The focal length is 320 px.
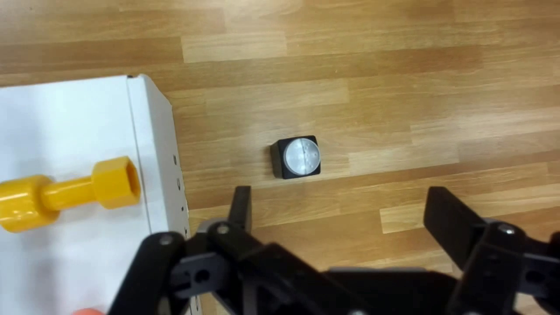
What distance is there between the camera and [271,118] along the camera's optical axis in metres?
0.33

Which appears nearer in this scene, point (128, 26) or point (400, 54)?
point (128, 26)

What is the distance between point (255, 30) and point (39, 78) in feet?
0.68

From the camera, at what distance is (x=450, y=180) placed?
359 millimetres

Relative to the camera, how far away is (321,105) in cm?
33.7

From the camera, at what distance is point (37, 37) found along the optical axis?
29.8 centimetres

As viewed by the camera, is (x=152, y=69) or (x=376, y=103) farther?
(x=376, y=103)

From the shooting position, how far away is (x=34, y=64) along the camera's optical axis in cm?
29.7

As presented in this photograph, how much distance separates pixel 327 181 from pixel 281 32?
0.16 metres

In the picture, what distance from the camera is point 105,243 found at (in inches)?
7.90

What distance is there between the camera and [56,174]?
0.644 feet

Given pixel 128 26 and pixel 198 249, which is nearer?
pixel 198 249

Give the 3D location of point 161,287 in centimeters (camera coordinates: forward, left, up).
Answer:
(8.7, 3.2, -3.5)

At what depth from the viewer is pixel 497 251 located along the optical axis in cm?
9.6

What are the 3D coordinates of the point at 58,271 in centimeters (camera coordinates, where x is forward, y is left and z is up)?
(19.7, 13.6, -6.9)

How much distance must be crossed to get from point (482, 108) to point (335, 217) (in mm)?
213

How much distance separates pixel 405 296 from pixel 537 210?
1.300 ft

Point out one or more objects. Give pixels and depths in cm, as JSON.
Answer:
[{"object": "salt cellar", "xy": [302, 157], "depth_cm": 27.5}]
